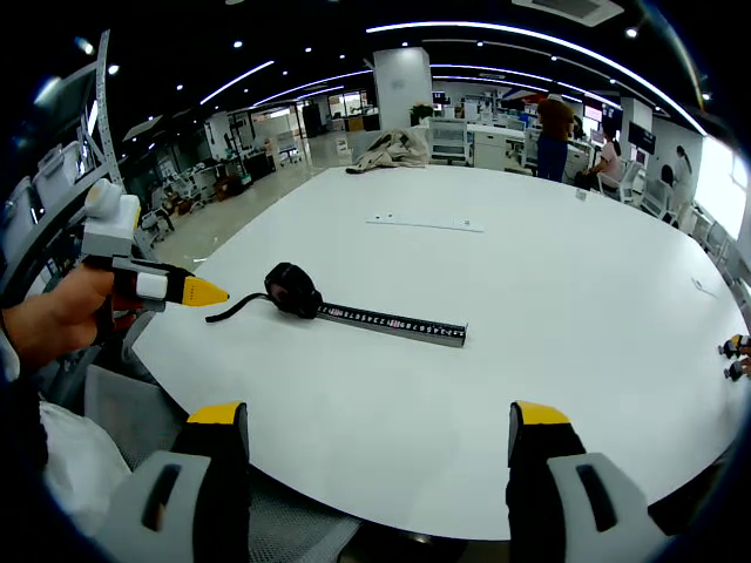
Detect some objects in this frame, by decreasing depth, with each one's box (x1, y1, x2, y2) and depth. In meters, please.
white office chair: [277, 131, 302, 167]; 4.907 m
computer monitor: [432, 91, 451, 106]; 4.565 m
green potted plant: [411, 102, 434, 126]; 3.123 m
white office chair: [427, 118, 469, 164]; 2.659 m
white cabinet: [474, 131, 507, 170]; 2.630 m
white office chair: [522, 129, 540, 169]; 2.528 m
beige cloth: [346, 129, 428, 174]; 1.089 m
white ruler: [366, 212, 485, 232]; 0.636 m
black tape measure: [205, 263, 467, 347]; 0.361 m

